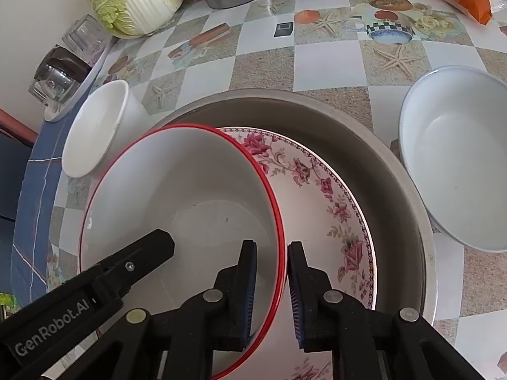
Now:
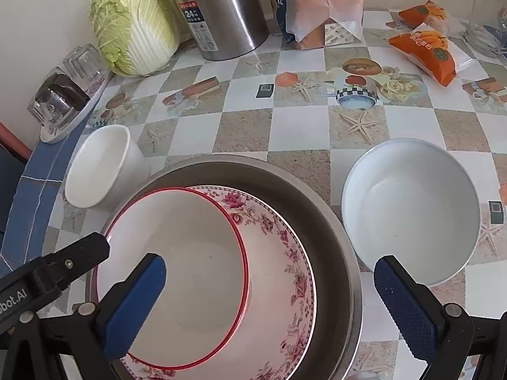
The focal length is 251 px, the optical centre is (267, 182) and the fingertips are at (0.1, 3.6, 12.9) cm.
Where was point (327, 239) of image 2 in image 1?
[384, 187]
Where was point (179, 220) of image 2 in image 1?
[189, 172]
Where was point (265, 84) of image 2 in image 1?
[283, 23]
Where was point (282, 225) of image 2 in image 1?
[323, 171]
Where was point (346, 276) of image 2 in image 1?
[414, 227]
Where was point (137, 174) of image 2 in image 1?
[139, 129]
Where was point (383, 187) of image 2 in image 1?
[439, 124]
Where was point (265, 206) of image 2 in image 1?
[299, 147]
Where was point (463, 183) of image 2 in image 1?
out of view
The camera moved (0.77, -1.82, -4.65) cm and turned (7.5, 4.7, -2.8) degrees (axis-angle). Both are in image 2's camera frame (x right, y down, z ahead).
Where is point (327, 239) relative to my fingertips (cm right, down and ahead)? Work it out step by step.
Same point in image 1: (384, 187)
Lens distortion: too large to triangulate
Depth ~ 16.2 cm
Right of the camera ~ 4.0 cm
Down from the camera ~ 3.8 cm
From the fingertips = (right, down, depth) - fingertips = (4.0, 3.8, 16.2) - (0.1, 3.6, 12.9) = (3.9, 0.2, 3.3) cm
Between the fingers? no
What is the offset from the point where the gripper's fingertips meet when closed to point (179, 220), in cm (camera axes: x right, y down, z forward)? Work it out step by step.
Same point in image 1: (189, 172)
Lens distortion: too large to triangulate
Depth ~ 17.9 cm
Right of the camera ~ -6.6 cm
Down from the camera ~ 2.9 cm
From the fingertips = (right, down, depth) - fingertips = (-6.6, 2.9, 17.9) - (0.1, 3.6, 12.9) = (-6.7, -0.7, 5.0) cm
Between the fingers? no
